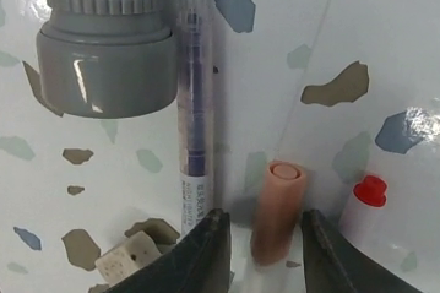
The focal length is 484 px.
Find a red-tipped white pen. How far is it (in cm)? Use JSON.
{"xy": [368, 190], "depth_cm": 13.9}
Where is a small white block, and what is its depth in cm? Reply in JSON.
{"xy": [128, 251], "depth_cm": 16.7}
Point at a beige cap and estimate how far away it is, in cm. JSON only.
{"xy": [277, 206], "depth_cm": 14.1}
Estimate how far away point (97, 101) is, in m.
0.11
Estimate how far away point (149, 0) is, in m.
0.11
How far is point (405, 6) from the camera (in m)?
0.12
